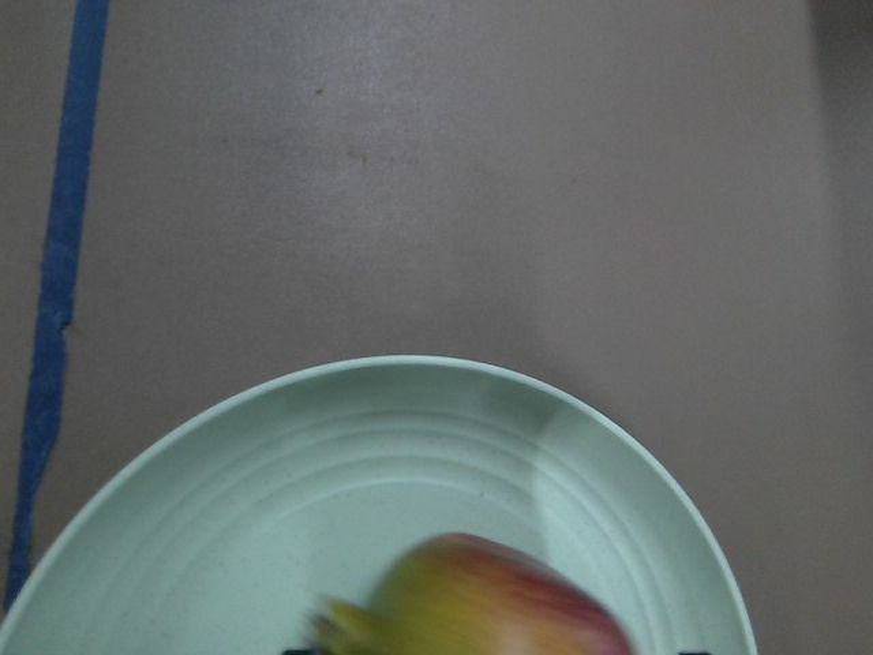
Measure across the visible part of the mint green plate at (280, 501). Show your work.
Real size ~ 18.0 cm
Edges: (87, 505), (692, 505)
Size in pixels = 692 - 87 = 605 px
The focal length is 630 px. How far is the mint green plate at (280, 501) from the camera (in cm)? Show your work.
Distance from the camera = focal length * real size / size in pixels = 630 * 18.0 / 605 = 18.7 cm
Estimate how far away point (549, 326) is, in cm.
23.5
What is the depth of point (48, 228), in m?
0.199
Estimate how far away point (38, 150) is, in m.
0.201
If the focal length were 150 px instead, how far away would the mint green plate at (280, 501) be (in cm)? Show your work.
Distance from the camera = focal length * real size / size in pixels = 150 * 18.0 / 605 = 4.5 cm
